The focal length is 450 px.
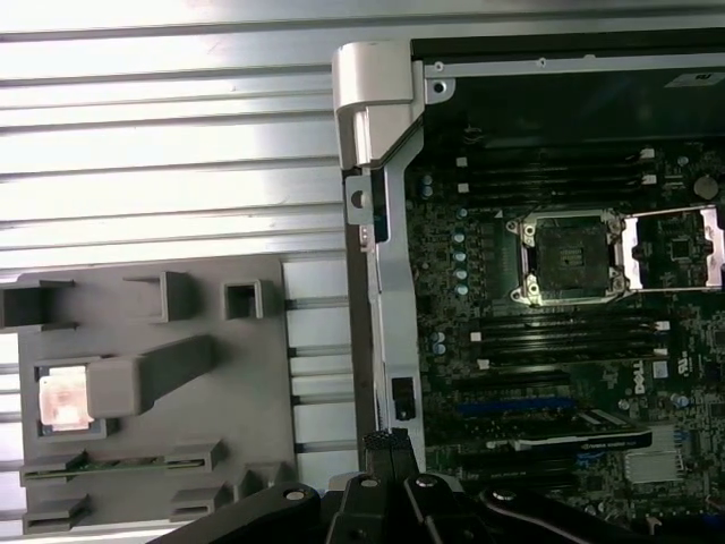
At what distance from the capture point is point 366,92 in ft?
0.688

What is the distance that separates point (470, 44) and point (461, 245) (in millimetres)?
173

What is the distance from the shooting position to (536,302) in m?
0.358

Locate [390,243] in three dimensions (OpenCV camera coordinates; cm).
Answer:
(1.5, -1.7, 22.3)

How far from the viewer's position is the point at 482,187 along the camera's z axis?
358mm

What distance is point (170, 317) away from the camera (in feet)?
1.092

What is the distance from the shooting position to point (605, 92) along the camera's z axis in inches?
9.71

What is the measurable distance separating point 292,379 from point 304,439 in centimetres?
5.0

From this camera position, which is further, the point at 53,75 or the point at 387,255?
the point at 53,75

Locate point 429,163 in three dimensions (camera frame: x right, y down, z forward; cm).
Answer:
(5.5, -9.0, 35.8)

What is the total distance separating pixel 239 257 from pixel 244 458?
16.4 cm

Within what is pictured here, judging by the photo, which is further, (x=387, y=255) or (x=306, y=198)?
(x=306, y=198)

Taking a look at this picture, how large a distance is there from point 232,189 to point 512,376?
275 mm

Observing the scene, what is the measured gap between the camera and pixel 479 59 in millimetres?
211

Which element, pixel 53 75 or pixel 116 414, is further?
pixel 53 75

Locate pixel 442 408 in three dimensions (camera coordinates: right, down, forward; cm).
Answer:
(6.5, 10.4, 35.5)

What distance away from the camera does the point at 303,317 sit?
375 millimetres

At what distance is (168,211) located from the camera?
37.7 cm

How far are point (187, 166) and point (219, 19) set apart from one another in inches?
5.09

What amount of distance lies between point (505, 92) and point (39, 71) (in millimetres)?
385

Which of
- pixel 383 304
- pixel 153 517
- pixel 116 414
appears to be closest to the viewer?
pixel 383 304

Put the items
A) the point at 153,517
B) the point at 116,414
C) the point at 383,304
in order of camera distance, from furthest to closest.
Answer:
the point at 153,517
the point at 116,414
the point at 383,304

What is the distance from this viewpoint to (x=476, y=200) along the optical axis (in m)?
0.358
